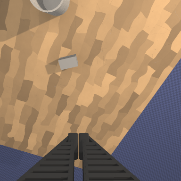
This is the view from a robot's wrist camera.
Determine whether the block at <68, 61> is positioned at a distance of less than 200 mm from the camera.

no

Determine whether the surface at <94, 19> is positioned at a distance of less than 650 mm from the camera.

yes

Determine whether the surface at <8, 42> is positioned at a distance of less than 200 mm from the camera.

no

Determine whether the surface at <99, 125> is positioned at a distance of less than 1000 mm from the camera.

yes

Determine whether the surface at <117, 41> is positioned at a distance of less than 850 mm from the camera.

yes

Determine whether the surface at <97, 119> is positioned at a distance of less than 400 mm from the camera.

no

